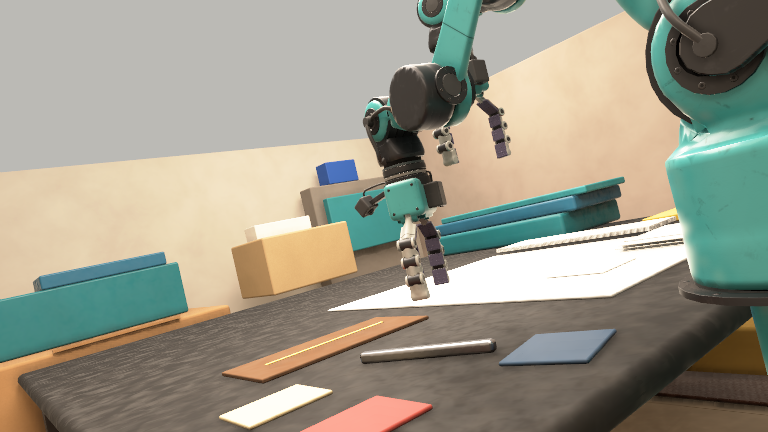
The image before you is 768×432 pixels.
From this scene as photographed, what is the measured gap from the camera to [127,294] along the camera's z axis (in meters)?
2.371

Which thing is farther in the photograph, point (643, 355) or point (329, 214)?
point (329, 214)

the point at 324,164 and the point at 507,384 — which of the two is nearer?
the point at 507,384

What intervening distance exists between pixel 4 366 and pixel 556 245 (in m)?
1.998

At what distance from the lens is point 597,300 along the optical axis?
2.928ft

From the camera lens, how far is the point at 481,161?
3.861m

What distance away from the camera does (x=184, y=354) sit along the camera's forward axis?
1.411 meters

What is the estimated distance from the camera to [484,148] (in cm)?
382.0

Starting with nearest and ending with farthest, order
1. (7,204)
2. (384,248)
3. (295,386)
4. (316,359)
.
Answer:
(295,386)
(316,359)
(7,204)
(384,248)

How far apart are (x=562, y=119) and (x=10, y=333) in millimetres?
3011

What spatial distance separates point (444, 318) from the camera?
3.457ft

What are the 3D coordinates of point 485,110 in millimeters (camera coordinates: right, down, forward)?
(172, -179, 915)

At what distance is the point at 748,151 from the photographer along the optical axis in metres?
0.334

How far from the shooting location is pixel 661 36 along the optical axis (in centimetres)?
38.4

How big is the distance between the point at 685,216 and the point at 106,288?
2417 millimetres

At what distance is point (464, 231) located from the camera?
2.680m

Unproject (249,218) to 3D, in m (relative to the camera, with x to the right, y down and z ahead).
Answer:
(-0.904, 0.017, 3.629)

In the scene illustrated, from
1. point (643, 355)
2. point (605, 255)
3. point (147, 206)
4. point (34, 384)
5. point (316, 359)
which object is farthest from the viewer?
point (147, 206)

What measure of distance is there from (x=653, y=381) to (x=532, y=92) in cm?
313.0

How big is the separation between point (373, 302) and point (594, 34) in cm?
236.1

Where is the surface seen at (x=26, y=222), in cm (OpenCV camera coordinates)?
(-189.9, 3.5, 286.8)

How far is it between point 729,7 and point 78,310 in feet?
8.138

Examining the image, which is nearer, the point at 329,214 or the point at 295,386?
the point at 295,386
